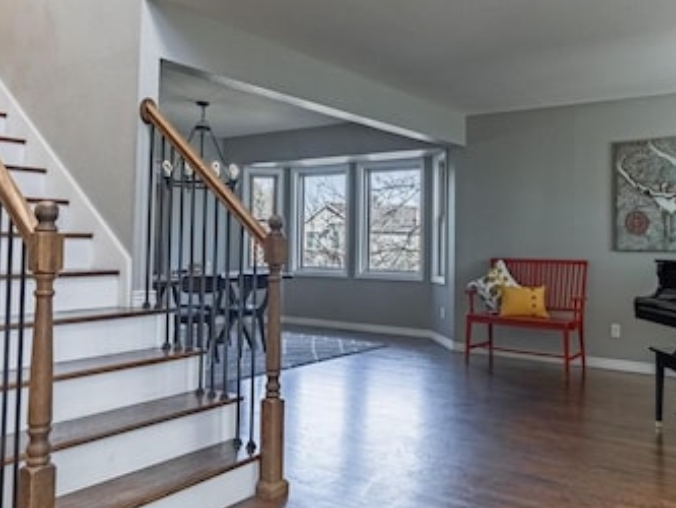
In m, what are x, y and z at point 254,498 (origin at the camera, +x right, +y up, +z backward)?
(-0.34, -1.01, -2.72)

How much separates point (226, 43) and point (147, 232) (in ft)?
4.11

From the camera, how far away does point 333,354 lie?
5961 millimetres

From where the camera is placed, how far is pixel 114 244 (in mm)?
3473

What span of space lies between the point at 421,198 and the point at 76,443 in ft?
18.1

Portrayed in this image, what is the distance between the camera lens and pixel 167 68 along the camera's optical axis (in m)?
3.61

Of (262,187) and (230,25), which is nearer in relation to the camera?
(230,25)

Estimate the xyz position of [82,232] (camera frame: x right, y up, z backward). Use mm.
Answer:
(-1406, 124, -3588)

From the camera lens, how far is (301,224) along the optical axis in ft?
27.5

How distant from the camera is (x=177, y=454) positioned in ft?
8.88

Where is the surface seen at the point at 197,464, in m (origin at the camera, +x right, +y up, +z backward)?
(-0.56, -0.84, -2.63)

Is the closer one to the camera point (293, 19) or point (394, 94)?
point (293, 19)

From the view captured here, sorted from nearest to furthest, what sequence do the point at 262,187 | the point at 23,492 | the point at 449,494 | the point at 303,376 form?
1. the point at 23,492
2. the point at 449,494
3. the point at 303,376
4. the point at 262,187

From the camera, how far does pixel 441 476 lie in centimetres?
297

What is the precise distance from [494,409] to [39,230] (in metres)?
3.10

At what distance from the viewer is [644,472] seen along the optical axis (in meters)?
3.04

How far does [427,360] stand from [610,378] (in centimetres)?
153

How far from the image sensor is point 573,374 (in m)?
5.21

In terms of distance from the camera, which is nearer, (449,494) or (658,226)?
(449,494)

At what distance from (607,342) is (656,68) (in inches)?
92.9

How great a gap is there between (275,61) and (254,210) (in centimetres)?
488

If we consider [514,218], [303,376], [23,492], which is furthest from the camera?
[514,218]

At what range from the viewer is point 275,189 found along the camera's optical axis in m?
8.57
